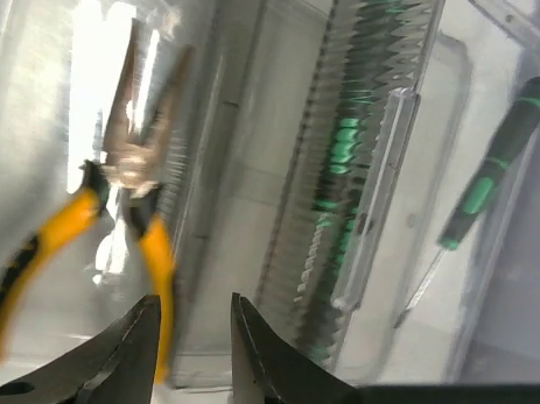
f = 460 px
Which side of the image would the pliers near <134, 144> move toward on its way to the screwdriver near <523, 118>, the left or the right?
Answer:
right
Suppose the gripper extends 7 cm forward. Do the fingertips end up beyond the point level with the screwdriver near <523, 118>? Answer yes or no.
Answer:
No.
